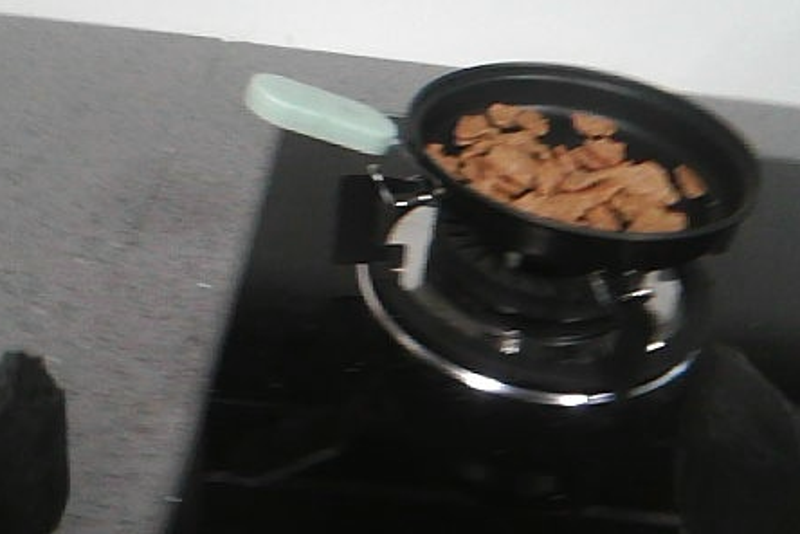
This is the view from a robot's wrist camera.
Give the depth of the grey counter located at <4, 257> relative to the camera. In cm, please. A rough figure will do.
43
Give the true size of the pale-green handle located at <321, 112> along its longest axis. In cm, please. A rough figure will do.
6
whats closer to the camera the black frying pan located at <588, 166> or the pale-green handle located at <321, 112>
pale-green handle
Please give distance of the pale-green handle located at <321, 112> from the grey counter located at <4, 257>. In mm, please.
191
